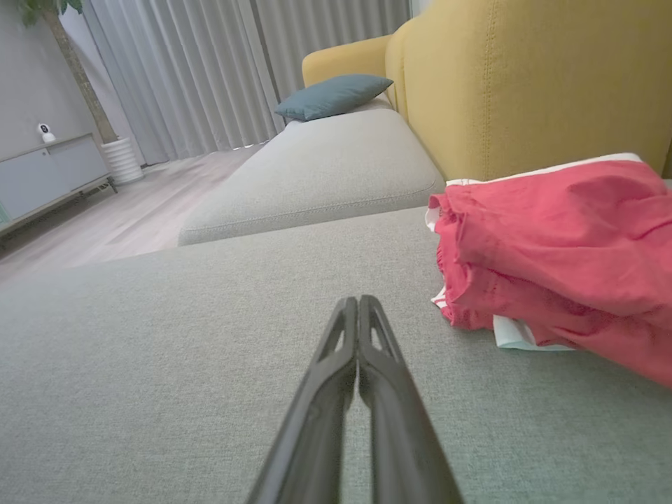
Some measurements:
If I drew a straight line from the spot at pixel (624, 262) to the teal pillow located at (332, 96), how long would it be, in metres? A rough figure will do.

They're about 1.68 metres apart.

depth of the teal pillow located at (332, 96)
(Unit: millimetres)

About 1666 millimetres.

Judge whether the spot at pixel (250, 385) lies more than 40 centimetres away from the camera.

No

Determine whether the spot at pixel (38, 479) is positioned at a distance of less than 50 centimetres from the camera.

Yes

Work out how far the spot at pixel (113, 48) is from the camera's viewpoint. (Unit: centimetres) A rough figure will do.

Its depth is about 358 centimetres.

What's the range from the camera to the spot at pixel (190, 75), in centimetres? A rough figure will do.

Roughly 364 centimetres.

